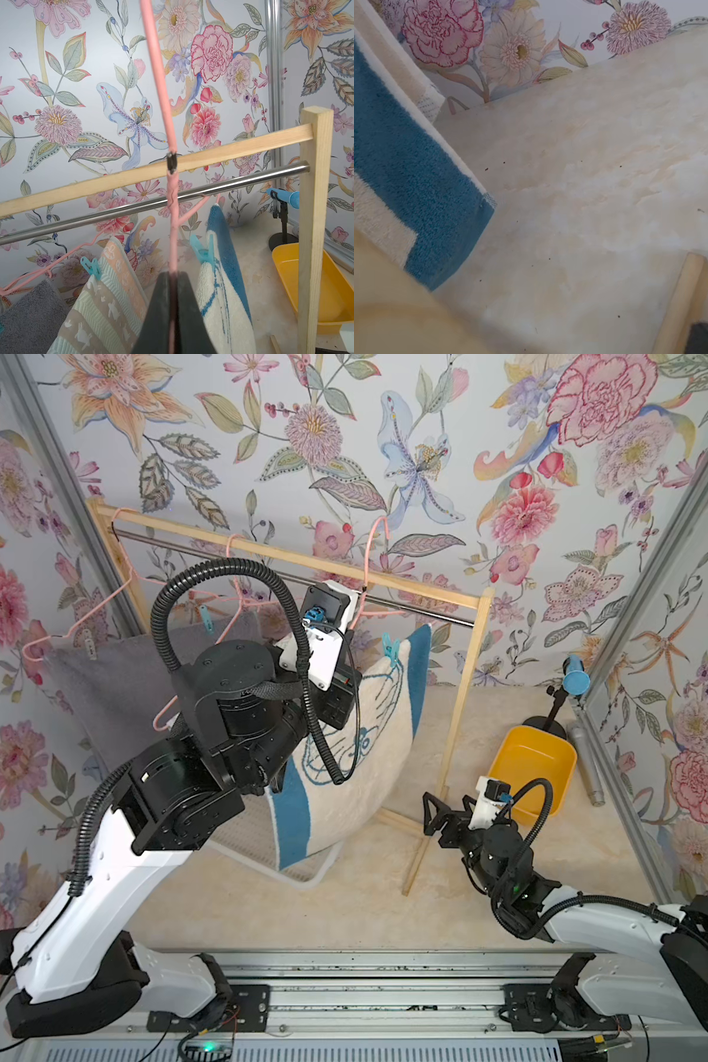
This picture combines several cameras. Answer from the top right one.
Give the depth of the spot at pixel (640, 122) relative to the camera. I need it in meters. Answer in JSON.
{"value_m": 0.391}
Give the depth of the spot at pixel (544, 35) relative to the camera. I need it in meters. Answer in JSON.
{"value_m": 0.514}
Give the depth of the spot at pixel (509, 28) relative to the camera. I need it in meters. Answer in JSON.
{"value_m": 0.516}
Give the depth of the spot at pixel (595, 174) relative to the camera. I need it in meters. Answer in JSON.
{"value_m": 0.367}
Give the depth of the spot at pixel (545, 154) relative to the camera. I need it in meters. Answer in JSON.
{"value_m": 0.433}
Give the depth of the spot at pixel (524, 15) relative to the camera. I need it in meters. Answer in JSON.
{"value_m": 0.499}
